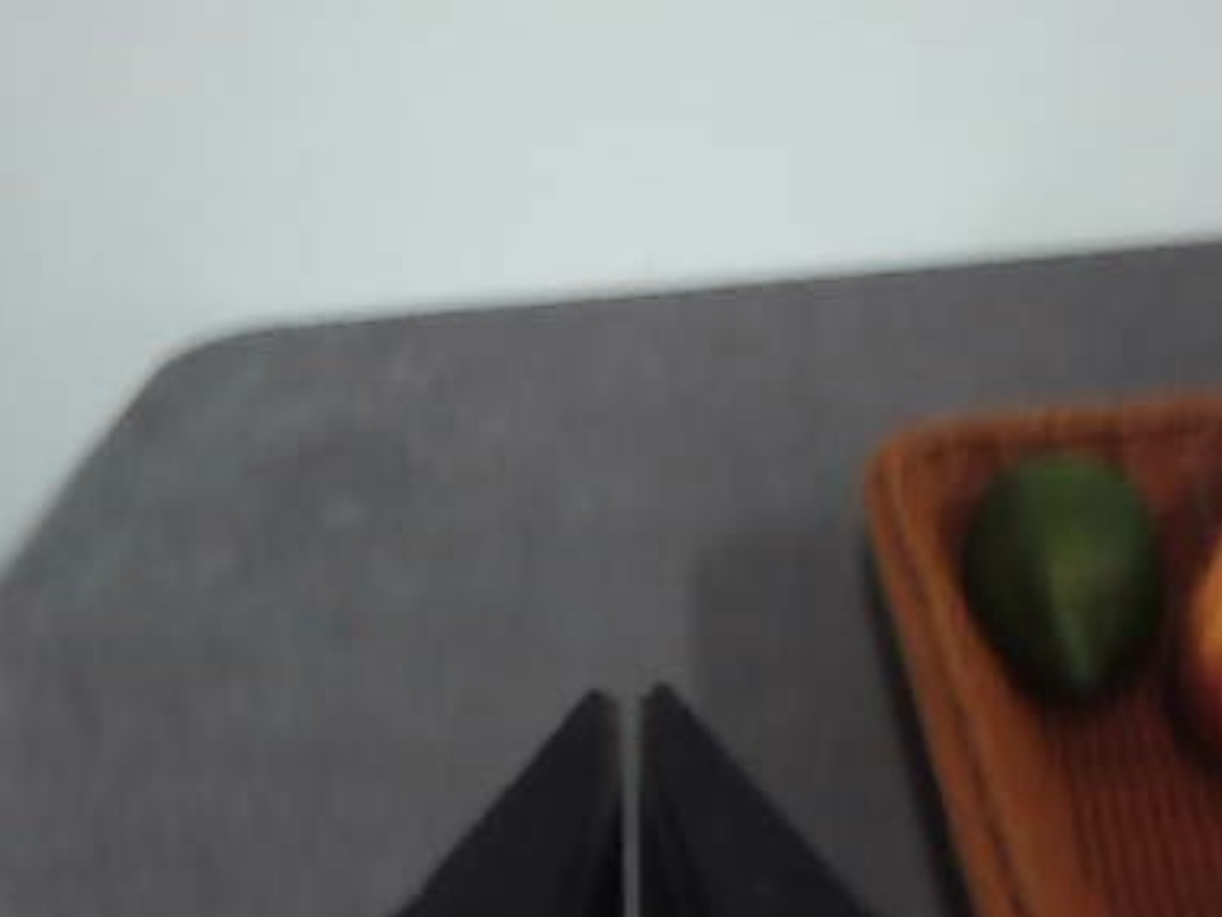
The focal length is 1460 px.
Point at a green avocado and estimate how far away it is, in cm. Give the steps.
Pixel: (1062, 542)
Opposite edges: (1061, 455), (1061, 696)
Size in the image = 696 - 455 = 241 px
Actual size ≈ 7.3 cm
Depth = focal length × actual size / size in the image = 1460 × 7.3 / 241 = 44.2 cm
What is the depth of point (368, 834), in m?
0.423
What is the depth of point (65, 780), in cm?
45.8
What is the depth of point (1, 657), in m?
0.522
